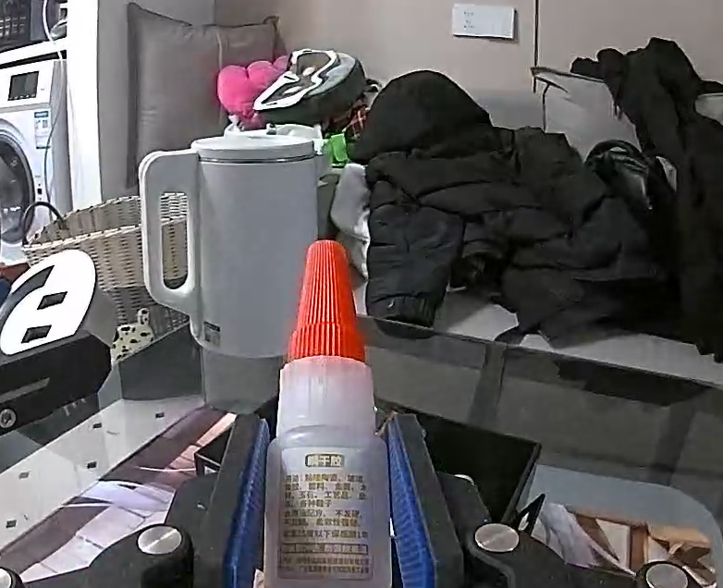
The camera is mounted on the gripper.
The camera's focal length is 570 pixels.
Need depth of the surface at (226, 16) from the camera.
162.3 cm
How far away from the viewer does the small glue bottle at pixel (324, 483) sit?
10.6 cm
depth of the surface at (91, 95)
127.7 cm
As seen in the photo, which lies farther from the camera: the surface at (149, 82) or the surface at (659, 475)?
the surface at (149, 82)
Give the depth of the surface at (102, 57) relative to the camera.
125.7 cm
Estimate the true distance between the small glue bottle at pixel (324, 483) and the surface at (247, 339).
47.5 cm
Compute the depth of the surface at (247, 339) in camera coordinates.
56.9 cm
Can you tell how far the surface at (286, 246) is from the camera?
55.5 cm
